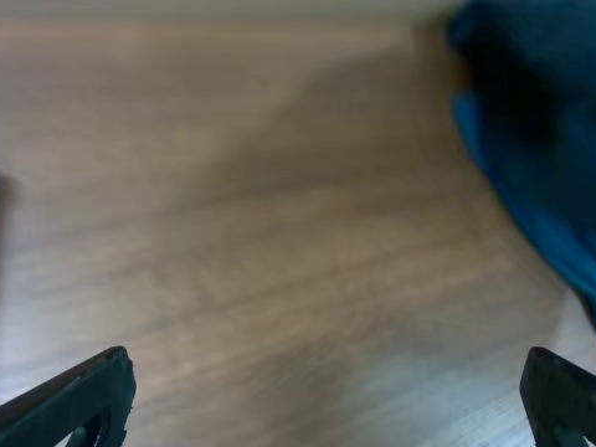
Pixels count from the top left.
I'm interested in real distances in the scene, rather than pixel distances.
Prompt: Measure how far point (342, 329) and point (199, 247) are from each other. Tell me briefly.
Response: Best guess: 15.8 cm.

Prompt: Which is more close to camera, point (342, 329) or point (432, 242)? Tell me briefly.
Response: point (342, 329)

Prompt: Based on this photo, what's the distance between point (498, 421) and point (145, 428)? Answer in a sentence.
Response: The distance is about 34.2 cm.

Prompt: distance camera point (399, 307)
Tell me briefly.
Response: 42.0 cm.

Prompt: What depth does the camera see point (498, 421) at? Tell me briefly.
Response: Depth: 40.3 cm.

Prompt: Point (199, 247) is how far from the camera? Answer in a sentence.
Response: It's 38.5 cm away.

